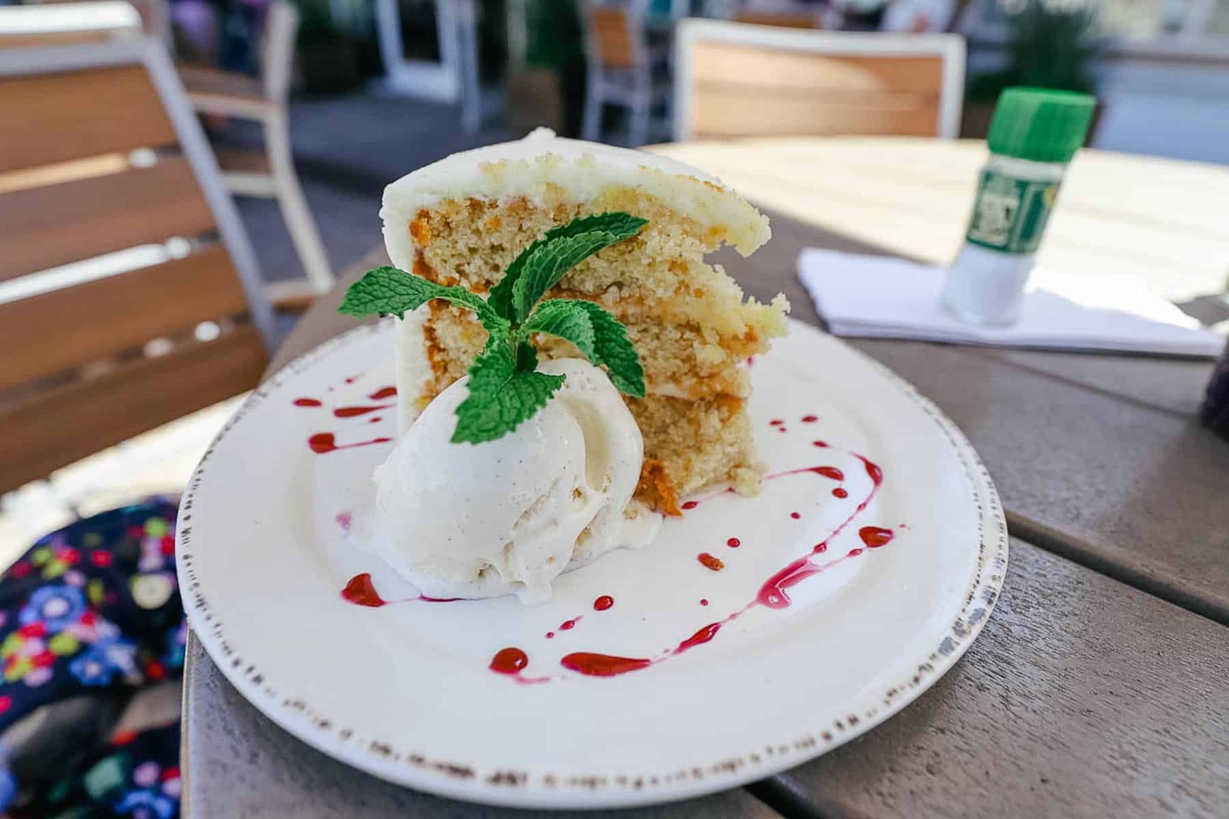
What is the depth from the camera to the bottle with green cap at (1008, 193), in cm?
33.6
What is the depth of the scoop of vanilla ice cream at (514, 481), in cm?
21.6
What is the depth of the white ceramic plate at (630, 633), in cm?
19.7
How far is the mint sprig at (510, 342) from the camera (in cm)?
22.6
